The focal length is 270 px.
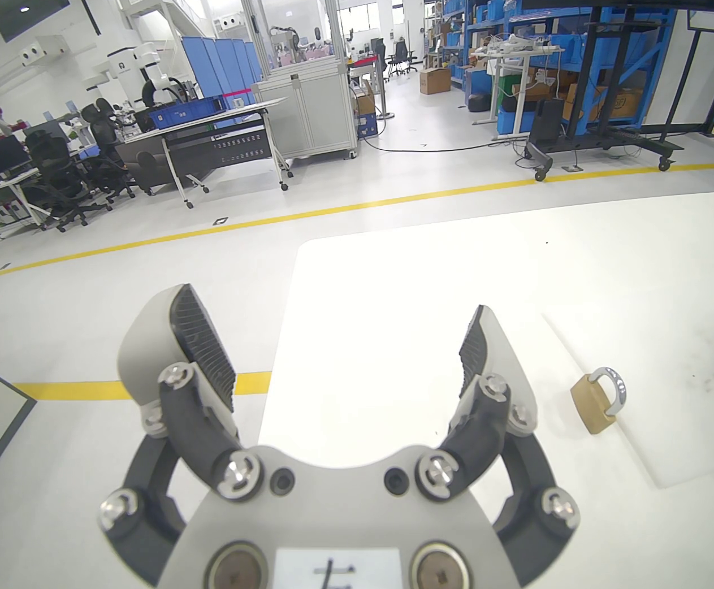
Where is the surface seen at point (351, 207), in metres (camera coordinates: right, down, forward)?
(-0.044, -0.684, 2.119)

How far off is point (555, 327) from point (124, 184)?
4.623m

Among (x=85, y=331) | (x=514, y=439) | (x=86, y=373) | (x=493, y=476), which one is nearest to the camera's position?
(x=514, y=439)

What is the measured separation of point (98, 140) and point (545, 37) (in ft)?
15.485

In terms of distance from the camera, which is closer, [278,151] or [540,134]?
[540,134]

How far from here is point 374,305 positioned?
1.280 ft

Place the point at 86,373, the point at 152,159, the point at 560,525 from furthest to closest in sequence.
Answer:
the point at 152,159 → the point at 86,373 → the point at 560,525

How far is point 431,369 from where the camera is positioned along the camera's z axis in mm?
310

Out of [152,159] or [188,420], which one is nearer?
[188,420]

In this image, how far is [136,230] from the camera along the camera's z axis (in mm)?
2441

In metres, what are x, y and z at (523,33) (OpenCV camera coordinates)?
(1.472, -2.298, 2.219)

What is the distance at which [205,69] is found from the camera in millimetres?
2990

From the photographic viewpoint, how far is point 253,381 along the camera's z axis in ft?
3.451

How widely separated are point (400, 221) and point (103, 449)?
75.40 inches

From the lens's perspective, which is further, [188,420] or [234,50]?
[234,50]

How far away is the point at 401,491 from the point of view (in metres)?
0.064

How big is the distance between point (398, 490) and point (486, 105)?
14.781ft

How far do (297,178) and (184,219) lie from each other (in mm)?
1153

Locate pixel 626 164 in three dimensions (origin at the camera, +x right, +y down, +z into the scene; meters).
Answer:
(1.986, -0.955, 1.899)

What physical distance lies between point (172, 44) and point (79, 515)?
19.464ft

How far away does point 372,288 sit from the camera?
0.415m

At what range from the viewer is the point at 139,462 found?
0.072 metres

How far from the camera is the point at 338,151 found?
294.5cm
